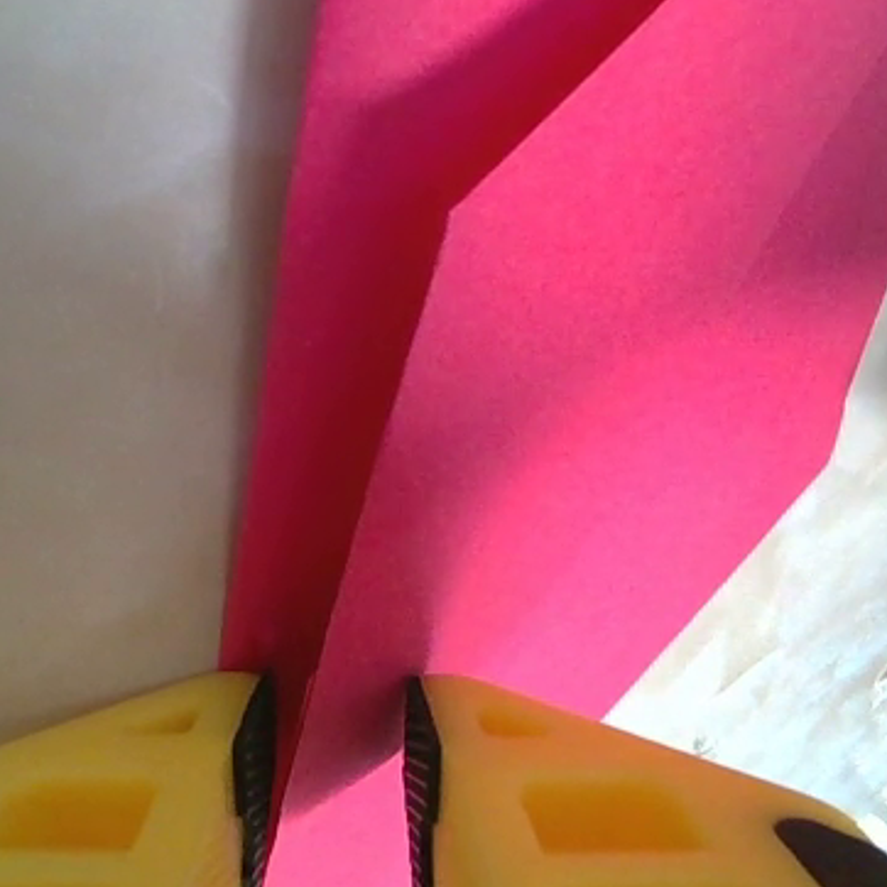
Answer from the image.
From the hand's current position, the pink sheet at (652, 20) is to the right.
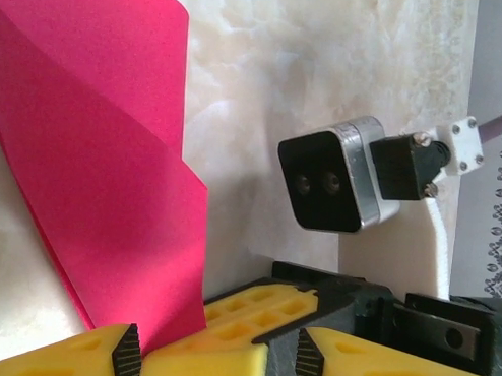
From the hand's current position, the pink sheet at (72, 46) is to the left.
